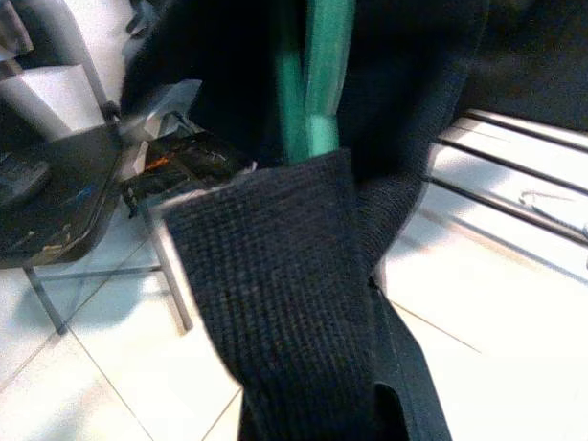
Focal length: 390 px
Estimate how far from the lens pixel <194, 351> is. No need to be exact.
Depth: 94 centimetres.
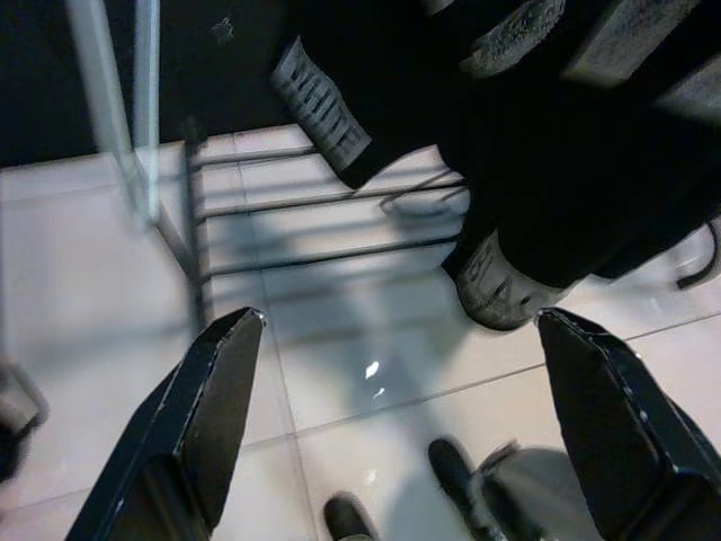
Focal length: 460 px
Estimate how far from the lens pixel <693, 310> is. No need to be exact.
Depth: 96 centimetres.
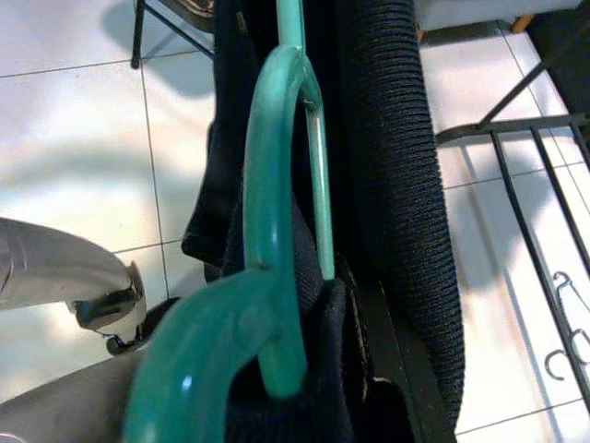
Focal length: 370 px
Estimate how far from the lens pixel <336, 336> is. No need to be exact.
Depth: 6 centimetres.
